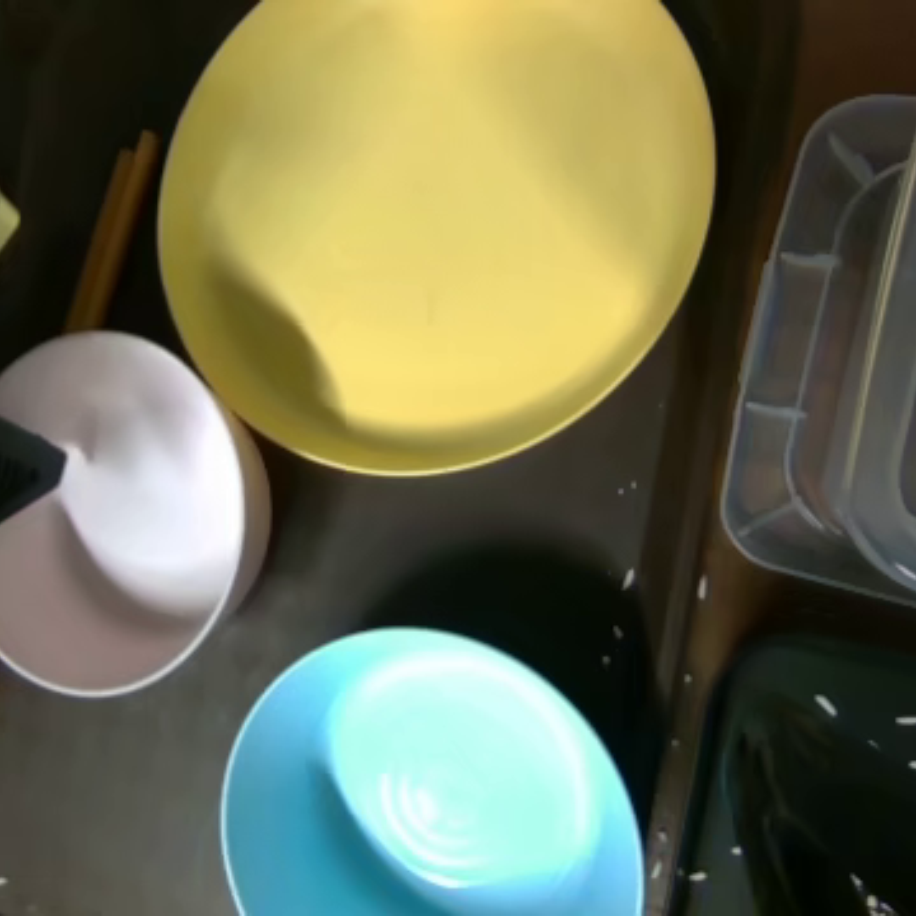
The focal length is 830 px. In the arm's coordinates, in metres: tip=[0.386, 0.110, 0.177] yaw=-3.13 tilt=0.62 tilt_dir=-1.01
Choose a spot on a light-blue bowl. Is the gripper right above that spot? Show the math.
Light-blue bowl: at (428, 797)
Spot straight below the gripper: (536, 614)
Offset right in the picture ≈ -0.036 m
Offset up in the picture ≈ -0.062 m
Picture right, in the arm's axes = (cos(yaw), sin(yaw)) = (cos(-3.13), sin(-3.13)) = (-1.000, -0.012)
Picture up, in the arm's axes = (-sin(yaw), cos(yaw)) = (0.012, -1.000)
Move = offset right * picture right + offset up * picture up = -0.036 * (-1.000, -0.012) + (-0.062) * (0.012, -1.000) = (0.035, 0.062) m
Target = tip + move = (0.386, 0.110) + (0.035, 0.062) = (0.421, 0.172) m
Distance to move = sqrt(0.035^2 + 0.062^2) = 0.071 m
Lined up (within 0.02 m)? 0.071 >= 0.02, so no
